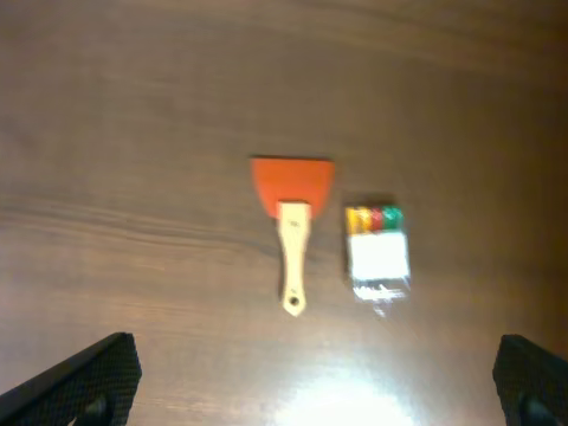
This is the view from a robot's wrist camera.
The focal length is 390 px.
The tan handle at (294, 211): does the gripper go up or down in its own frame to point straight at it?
For pointing at the tan handle at (294, 211), the required vertical shift in the gripper's own frame is down.
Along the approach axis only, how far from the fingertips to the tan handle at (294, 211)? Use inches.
Looks like 13.1 in.
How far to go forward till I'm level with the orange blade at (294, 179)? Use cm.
35.9 cm more.
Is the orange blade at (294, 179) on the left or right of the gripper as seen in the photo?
From what I can see, left.
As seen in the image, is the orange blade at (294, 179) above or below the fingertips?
The orange blade at (294, 179) appears above the fingertips in the image.
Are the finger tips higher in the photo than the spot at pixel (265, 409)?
Yes.
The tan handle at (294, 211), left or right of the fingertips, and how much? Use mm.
24 mm to the left, approximately.
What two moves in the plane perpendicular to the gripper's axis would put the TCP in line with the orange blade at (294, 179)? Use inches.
It's 1.0 in to the left and 3.3 in down in the gripper's frame.
